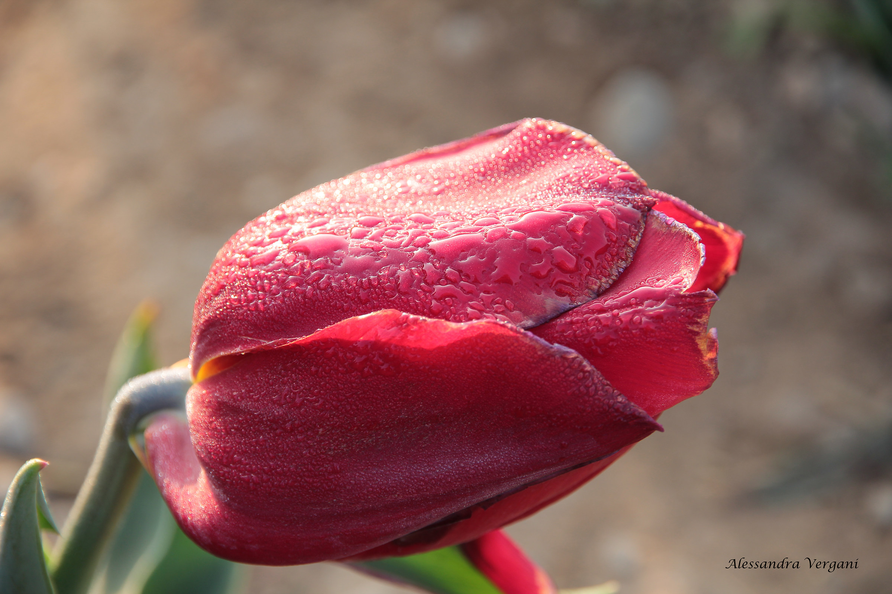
> Straight-line distance, the tulip petal near (377, 434) to the tulip bud near (435, 346) (meters)?
0.011 m
> Give your best guess for how wide the tulip bud is. (in meters)
0.036 m
> Measure the tulip bud for me, longest side. (in meters)
0.059 m
> What's the range from the camera to the tulip bud (meters)?
0.083 m
